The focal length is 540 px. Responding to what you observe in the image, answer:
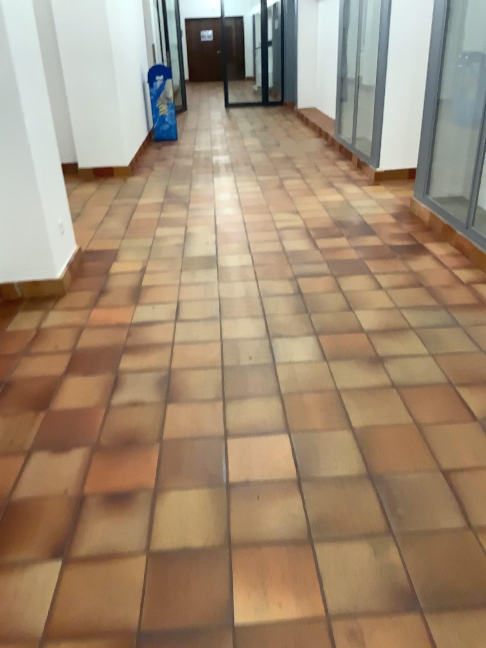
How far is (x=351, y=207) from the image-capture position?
487 cm

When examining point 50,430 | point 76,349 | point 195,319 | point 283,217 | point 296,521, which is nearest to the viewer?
point 296,521

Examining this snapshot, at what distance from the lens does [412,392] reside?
2342 millimetres

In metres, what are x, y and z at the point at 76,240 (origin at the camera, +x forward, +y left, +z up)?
(4.34, 1.33, 0.61)

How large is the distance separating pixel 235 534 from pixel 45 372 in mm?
1363

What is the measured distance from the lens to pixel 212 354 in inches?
106

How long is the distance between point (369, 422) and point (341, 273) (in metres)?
1.58

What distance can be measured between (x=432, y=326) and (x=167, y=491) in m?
1.71

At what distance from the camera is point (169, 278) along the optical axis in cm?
359

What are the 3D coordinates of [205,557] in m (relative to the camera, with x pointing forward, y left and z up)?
(1.62, 0.11, -0.72)

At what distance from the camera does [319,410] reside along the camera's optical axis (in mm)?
2250

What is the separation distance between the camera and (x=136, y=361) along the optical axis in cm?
265

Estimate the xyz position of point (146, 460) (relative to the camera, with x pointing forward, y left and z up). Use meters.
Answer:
(2.02, 0.35, -0.53)

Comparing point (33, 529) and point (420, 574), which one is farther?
point (33, 529)

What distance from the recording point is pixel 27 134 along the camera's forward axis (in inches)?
120

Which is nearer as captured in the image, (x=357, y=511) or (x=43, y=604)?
(x=43, y=604)

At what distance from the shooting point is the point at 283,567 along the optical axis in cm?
158

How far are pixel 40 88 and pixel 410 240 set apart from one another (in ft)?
8.94

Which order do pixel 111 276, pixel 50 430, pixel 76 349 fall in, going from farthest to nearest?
1. pixel 111 276
2. pixel 76 349
3. pixel 50 430

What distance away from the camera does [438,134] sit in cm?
447

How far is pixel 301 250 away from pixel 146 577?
9.17 ft

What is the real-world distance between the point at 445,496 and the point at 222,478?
0.75 meters

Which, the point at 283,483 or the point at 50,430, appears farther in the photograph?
the point at 50,430
